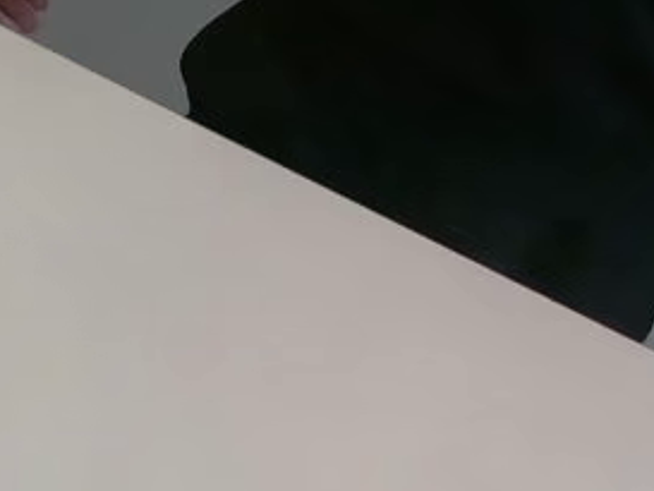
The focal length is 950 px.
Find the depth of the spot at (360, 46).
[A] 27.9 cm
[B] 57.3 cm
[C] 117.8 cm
[B]
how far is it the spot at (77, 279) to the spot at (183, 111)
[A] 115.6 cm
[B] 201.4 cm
[A]
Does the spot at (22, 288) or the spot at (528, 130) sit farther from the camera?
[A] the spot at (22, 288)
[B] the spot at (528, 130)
[B]
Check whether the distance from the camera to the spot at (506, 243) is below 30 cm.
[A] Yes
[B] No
[B]
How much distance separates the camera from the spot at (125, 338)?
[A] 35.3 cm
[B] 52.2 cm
[A]
